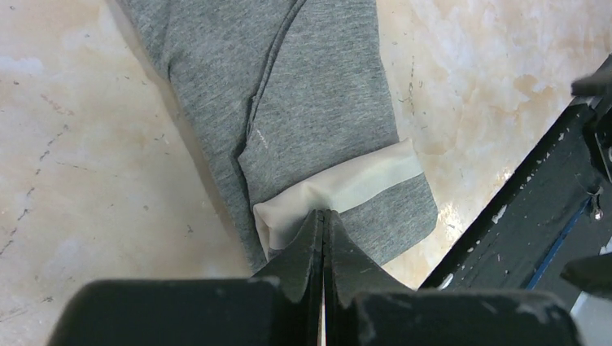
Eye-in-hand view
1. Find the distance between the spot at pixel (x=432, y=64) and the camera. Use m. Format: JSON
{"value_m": 0.197}
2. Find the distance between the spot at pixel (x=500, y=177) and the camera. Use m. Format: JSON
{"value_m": 0.229}
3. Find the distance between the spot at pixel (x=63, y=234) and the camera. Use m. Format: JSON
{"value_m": 0.120}
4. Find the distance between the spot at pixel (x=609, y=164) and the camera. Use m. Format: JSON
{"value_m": 0.281}
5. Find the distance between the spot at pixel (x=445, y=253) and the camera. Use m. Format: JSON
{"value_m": 0.206}
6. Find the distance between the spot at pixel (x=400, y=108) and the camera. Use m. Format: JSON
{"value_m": 0.187}
